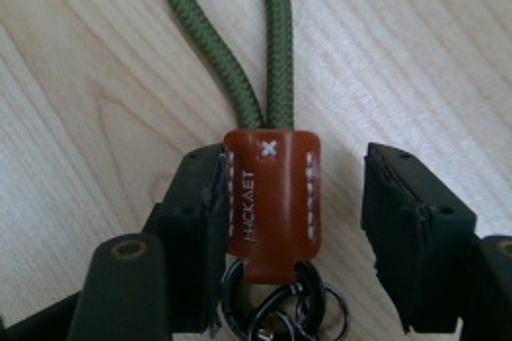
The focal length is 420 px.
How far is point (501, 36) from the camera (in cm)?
11.8
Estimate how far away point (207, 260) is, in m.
0.072
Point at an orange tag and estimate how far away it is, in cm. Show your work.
Location: (273, 156)
Opposite edges: (271, 130), (274, 282)
Span in the image = sqrt((274 - 271)^2 + (282 - 130)^2) = 152 px
Physical span: about 3.8 cm
Distance from the camera = focal length * physical span / span in the image = 420 * 3.8 / 152 = 10.5 cm
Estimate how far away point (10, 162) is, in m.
0.119
